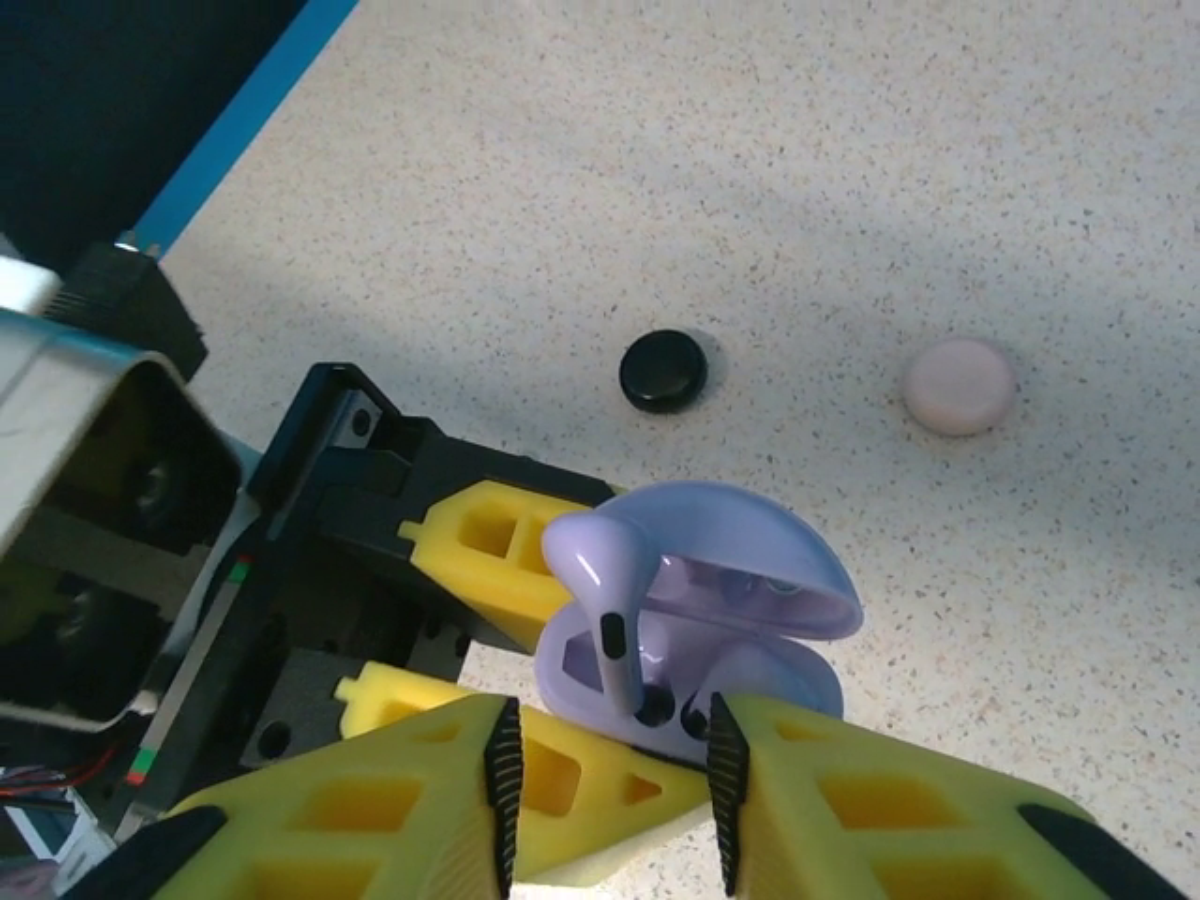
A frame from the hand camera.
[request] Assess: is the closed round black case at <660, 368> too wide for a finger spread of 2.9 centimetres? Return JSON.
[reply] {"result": true}
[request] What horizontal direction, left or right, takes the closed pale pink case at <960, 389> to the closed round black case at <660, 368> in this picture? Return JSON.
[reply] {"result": "left"}
